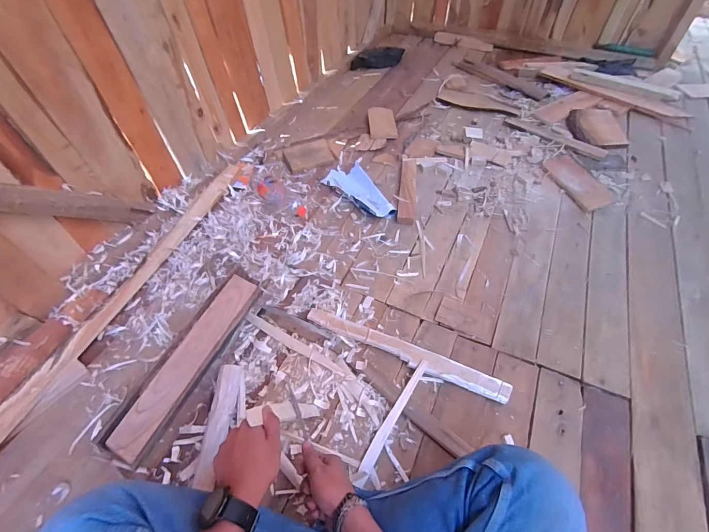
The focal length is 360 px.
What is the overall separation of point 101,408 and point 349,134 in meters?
1.066

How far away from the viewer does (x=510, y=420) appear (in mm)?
685

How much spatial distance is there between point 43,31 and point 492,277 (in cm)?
106.5

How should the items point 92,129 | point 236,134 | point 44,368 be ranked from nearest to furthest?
point 44,368, point 92,129, point 236,134

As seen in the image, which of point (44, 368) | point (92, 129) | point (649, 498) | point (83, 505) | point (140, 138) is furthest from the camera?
point (140, 138)

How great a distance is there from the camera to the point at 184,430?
0.667 metres

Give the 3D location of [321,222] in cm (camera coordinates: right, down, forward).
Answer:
(-9.2, -12.2, 101.7)

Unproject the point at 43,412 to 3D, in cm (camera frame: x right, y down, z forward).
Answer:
(-57.6, 27.1, 66.8)

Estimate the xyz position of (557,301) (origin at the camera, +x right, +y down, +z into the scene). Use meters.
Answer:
(0.492, 0.087, 0.865)

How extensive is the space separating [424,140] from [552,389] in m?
0.908

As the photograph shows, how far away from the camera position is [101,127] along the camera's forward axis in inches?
32.55

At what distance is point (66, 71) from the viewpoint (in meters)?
0.734

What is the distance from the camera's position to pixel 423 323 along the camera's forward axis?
0.826 m

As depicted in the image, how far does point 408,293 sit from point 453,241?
222 millimetres

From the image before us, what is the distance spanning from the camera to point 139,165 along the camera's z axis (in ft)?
3.080

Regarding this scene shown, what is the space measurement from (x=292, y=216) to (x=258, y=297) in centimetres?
29.0

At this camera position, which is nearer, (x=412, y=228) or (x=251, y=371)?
(x=251, y=371)

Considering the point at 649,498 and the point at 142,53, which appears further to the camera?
the point at 142,53

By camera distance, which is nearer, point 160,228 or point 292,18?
point 160,228

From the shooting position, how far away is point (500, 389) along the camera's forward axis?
70.6cm

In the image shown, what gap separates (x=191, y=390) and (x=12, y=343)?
1.268 feet

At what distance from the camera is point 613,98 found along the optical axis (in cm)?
143.3

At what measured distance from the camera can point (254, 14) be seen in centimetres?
116.3
